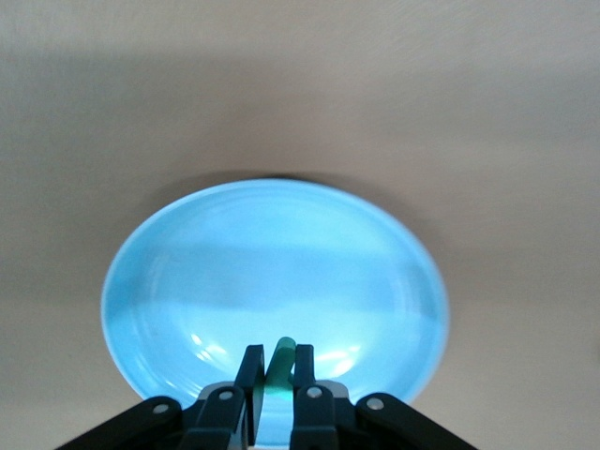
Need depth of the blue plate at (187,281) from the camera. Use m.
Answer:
0.217 m
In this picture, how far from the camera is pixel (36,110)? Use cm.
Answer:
17.9 cm
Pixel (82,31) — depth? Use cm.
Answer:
16.4 cm
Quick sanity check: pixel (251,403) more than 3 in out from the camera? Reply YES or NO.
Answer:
YES
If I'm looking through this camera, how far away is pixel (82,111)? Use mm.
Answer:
179 mm
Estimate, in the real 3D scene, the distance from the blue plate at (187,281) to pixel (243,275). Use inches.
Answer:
1.3 in
